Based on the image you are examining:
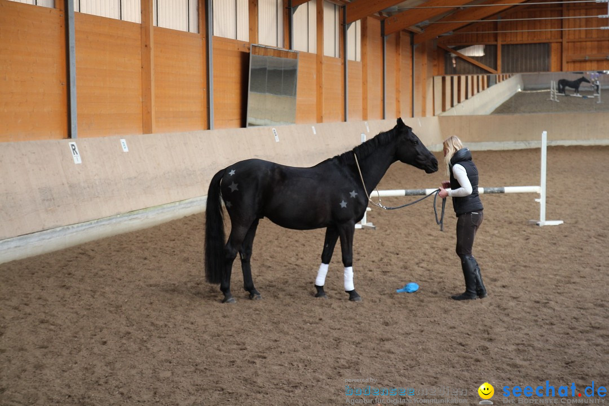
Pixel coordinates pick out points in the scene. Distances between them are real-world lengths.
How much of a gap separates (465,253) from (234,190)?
2.19 m

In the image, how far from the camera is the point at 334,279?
265 inches

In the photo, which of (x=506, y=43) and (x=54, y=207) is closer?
(x=54, y=207)

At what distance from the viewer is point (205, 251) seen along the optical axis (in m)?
5.90

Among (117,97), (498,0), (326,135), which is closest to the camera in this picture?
(117,97)

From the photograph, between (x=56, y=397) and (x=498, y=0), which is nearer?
(x=56, y=397)

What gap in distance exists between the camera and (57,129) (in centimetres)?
847

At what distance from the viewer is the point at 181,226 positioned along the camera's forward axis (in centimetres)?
941

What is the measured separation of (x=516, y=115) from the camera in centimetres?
2388

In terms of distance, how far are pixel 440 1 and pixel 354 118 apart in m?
4.21

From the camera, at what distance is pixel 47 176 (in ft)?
25.0

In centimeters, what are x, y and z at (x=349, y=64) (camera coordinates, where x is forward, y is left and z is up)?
(1841, -126, 388)

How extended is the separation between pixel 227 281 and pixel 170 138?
15.2ft

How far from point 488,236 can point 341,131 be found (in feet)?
26.8

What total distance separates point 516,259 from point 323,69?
10.2m

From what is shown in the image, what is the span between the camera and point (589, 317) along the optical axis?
5.35 meters

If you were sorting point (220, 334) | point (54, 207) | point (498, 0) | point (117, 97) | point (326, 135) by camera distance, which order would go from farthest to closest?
point (498, 0) → point (326, 135) → point (117, 97) → point (54, 207) → point (220, 334)

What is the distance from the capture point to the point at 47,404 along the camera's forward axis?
12.3 feet

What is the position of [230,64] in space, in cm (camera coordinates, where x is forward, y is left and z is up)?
(1253, 141, 265)

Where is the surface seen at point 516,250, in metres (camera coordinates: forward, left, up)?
(7.99, -2.58, -0.57)

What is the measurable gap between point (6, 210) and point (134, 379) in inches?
148

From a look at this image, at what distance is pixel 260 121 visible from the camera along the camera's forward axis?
43.5 ft

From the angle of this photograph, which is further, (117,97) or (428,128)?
(428,128)
